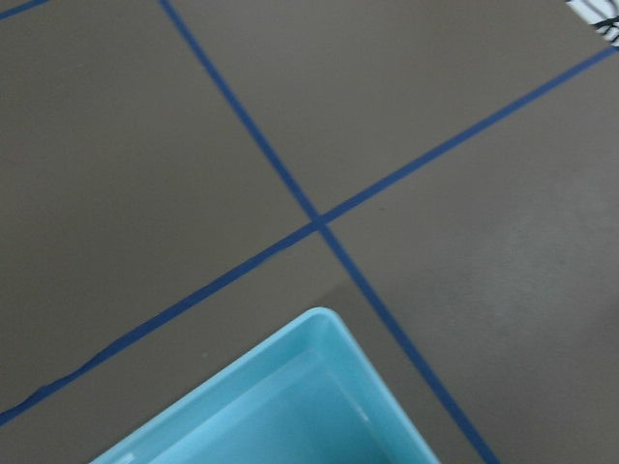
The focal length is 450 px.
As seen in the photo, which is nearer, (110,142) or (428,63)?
(110,142)

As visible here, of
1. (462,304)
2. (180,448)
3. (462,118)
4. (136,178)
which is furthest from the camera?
(462,118)

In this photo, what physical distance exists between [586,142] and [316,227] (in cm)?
29.5

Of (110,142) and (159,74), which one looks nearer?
(110,142)

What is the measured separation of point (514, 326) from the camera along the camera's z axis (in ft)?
1.281

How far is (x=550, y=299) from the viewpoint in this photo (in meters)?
0.400

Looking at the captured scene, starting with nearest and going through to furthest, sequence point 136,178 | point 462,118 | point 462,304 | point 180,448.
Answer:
point 180,448 < point 462,304 < point 136,178 < point 462,118

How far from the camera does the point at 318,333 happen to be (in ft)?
1.186

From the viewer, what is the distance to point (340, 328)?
0.341 meters

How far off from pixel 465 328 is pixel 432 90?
249mm

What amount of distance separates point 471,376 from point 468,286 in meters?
0.077

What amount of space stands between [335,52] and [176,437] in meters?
0.402

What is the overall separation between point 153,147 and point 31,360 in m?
0.214

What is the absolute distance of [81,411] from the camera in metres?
0.349

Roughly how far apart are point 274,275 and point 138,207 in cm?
14.2

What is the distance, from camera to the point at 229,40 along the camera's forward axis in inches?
19.13

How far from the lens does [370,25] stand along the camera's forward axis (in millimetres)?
501

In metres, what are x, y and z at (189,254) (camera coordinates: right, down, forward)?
(-0.108, 0.022, 0.399)

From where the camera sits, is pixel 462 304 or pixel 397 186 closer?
pixel 462 304

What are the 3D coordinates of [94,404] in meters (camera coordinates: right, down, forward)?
(-0.170, 0.137, 0.351)

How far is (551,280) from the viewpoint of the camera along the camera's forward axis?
0.406m

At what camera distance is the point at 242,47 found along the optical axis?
0.483 metres

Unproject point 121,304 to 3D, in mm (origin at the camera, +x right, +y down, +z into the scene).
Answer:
(-161, 63, 380)
